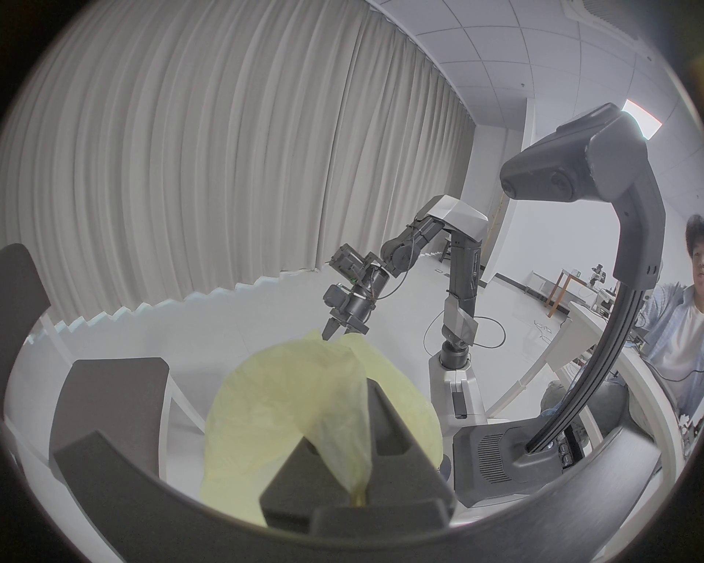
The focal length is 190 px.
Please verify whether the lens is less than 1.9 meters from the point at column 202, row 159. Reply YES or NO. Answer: YES.
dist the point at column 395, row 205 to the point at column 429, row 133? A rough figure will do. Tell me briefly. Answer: Around 1.2 meters.
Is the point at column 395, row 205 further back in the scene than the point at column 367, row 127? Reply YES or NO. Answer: YES.
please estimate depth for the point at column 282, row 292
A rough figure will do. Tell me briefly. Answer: 1.5 meters.
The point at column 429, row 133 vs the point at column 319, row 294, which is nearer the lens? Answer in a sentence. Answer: The point at column 319, row 294 is closer.
